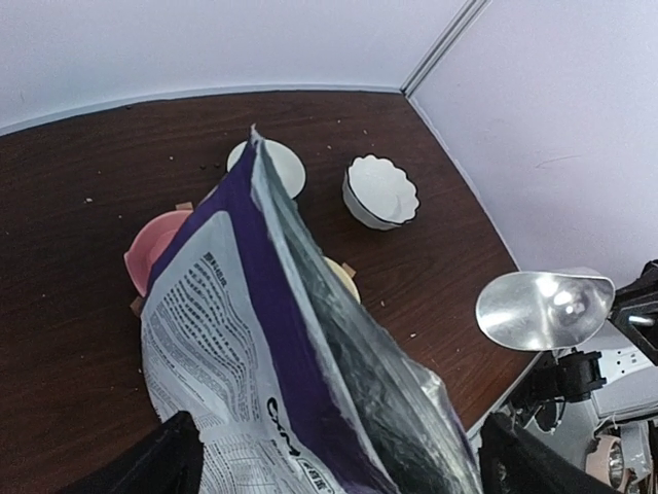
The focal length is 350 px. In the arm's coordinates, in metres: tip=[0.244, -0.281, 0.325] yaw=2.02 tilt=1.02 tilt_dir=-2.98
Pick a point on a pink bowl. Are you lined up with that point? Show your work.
Pink bowl: at (154, 237)
Going straight down, the gripper lands at: (222, 432)
Offset right in the image ≈ -0.117 m
Offset up in the image ≈ 0.203 m
Image right, in the arm's axes = (cos(yaw), sin(yaw)) = (cos(2.02), sin(2.02)) = (-0.434, 0.901)
Image up, in the arm's axes = (-sin(yaw), cos(yaw)) = (-0.901, -0.434)
Move = offset right * image right + offset up * image up = -0.117 * (-0.434, 0.901) + 0.203 * (-0.901, -0.434) = (-0.132, -0.194) m
Target = tip + move = (0.244, -0.281) + (-0.132, -0.194) = (0.112, -0.475) m
Distance to move = sqrt((-0.132)^2 + (-0.194)^2) = 0.235 m
Lined up (within 0.02 m)? 0.235 >= 0.02, so no
